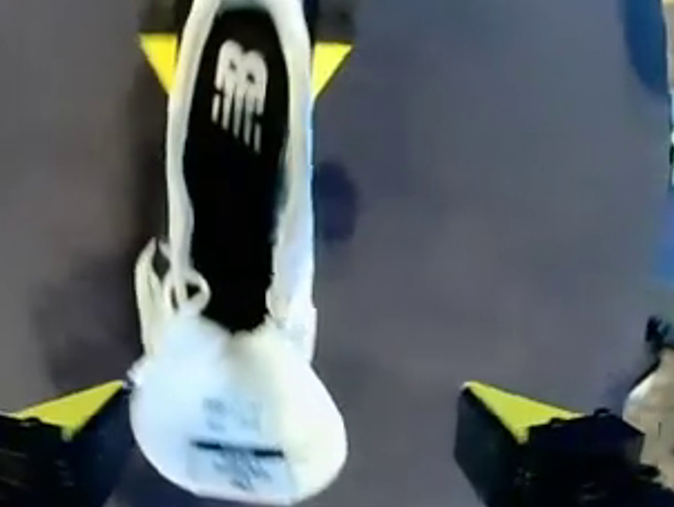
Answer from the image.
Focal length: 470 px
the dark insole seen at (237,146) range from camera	25.1 cm.
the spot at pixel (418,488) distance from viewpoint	36.9 cm.
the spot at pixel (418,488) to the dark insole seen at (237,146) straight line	31.4 cm.
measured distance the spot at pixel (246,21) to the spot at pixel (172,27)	4.2 cm.
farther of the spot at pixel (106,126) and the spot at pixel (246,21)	The spot at pixel (106,126).
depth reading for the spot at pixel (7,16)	23.9 cm.
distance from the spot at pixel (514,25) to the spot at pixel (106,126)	30.8 cm.
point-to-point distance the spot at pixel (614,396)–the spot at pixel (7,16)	62.0 cm.
